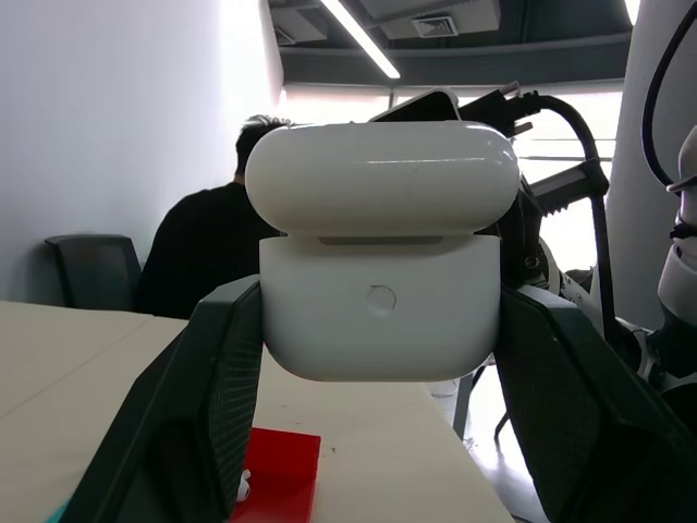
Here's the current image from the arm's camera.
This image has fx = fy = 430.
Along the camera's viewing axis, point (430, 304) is 9 cm out.
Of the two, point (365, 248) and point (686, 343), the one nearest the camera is point (365, 248).
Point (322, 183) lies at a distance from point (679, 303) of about 30 cm.
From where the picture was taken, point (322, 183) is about 8 cm away.
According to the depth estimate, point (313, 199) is 8 cm from the camera.
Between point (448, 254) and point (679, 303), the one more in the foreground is point (448, 254).
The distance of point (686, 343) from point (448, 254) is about 28 cm.
